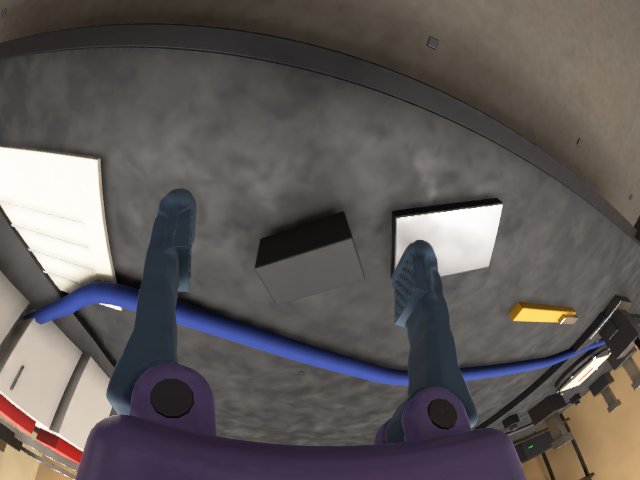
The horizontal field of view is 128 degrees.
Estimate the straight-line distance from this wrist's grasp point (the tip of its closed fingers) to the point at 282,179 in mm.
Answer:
134

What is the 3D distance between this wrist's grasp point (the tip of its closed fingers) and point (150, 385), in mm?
98

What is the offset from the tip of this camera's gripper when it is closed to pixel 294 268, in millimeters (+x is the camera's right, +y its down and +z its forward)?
(-14, 25, 112)

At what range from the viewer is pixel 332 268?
25.1 centimetres

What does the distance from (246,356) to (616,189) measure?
2.313m

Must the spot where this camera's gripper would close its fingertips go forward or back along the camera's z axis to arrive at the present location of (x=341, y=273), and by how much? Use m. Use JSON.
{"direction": "forward", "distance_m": 0.119}

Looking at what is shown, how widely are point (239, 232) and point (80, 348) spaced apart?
42.6cm

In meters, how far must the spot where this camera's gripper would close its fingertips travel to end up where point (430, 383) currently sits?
0.086

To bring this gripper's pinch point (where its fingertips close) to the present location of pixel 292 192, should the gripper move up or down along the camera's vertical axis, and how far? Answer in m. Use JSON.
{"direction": "up", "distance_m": 0.044}

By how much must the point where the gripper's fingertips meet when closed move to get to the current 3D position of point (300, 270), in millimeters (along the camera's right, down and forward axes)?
(-9, 27, 114)

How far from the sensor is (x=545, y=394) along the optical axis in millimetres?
672

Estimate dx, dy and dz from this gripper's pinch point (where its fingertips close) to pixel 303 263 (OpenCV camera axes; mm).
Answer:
(-6, 21, 110)

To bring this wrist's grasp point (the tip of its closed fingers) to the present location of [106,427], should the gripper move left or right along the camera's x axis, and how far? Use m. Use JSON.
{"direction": "left", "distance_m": 0.024}

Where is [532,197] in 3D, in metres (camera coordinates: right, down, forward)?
(0.260, -0.052, 0.280)

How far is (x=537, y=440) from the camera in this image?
52.07 inches

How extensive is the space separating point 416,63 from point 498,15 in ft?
1.480

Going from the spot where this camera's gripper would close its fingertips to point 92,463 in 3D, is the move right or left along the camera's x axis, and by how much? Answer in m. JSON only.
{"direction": "left", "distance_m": 0.024}

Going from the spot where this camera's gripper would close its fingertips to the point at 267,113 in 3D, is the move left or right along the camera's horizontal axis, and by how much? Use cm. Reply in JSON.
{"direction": "left", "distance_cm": 3.6}

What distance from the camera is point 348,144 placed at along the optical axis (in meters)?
0.241

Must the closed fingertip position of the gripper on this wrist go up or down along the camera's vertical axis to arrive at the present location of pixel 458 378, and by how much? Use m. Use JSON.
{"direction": "down", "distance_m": 0.043}
